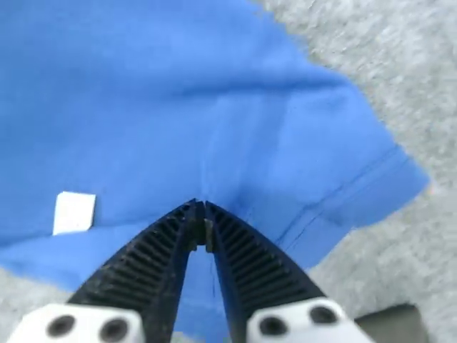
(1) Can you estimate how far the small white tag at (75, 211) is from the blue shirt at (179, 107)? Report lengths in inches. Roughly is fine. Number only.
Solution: 3
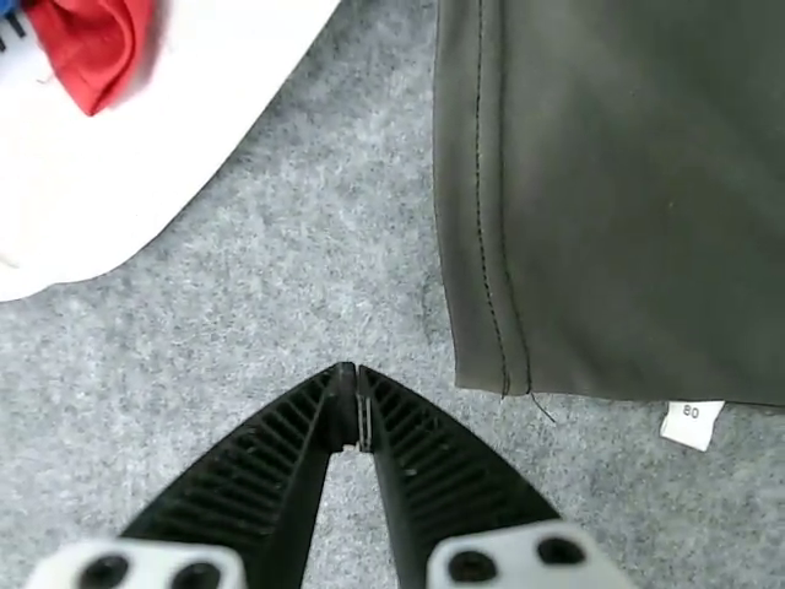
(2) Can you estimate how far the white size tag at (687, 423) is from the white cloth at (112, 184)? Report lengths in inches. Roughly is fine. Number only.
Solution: 7
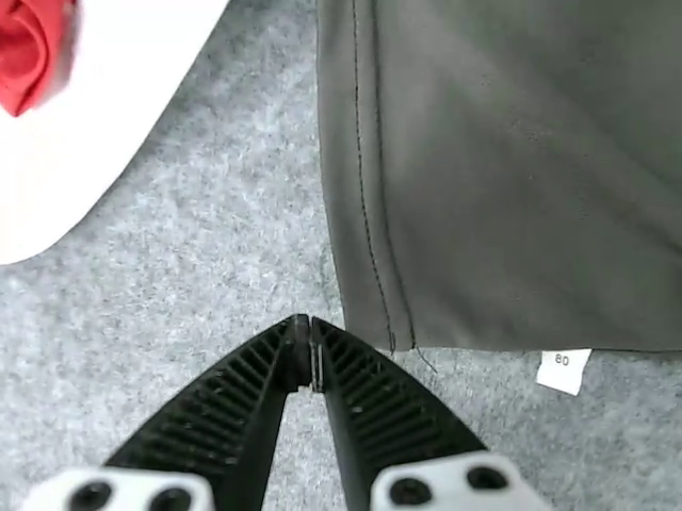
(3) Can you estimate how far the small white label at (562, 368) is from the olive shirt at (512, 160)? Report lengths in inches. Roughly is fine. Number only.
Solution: 3
